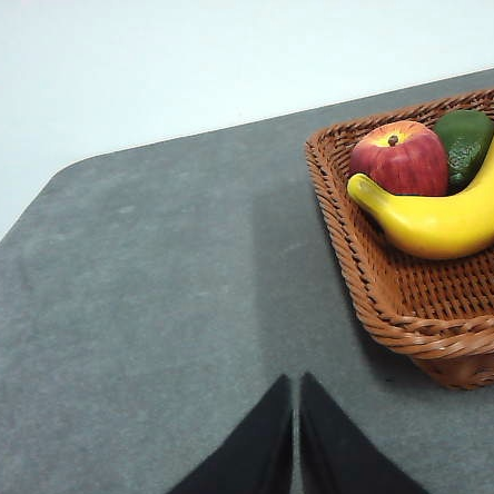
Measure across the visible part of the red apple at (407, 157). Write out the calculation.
Physical span ≈ 6.5 cm
Edges: (351, 157), (446, 157)
Span in the image = 446 - 351 = 95 px
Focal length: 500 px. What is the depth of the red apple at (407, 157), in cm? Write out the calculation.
Distance from the camera = focal length * physical span / span in the image = 500 * 6.5 / 95 = 34.2 cm
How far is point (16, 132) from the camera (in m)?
0.669
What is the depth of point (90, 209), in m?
0.551
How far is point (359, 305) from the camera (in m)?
0.234
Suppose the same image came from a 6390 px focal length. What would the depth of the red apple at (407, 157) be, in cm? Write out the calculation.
Distance from the camera = focal length * physical span / span in the image = 6390 * 6.5 / 95 = 437.2 cm
